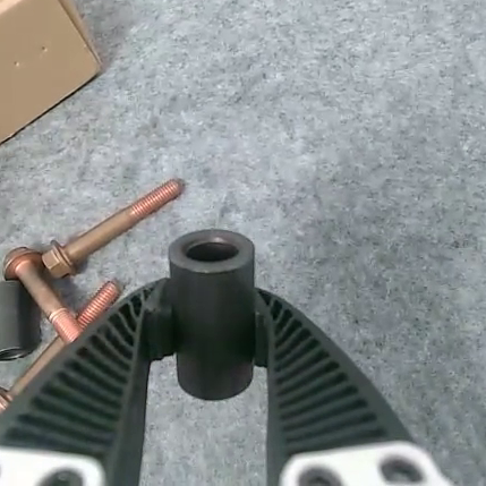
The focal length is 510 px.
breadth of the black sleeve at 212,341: 2 cm
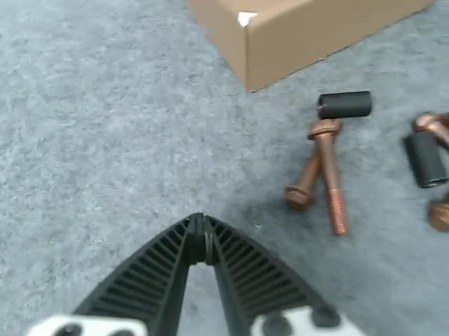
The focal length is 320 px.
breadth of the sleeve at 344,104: 2 cm
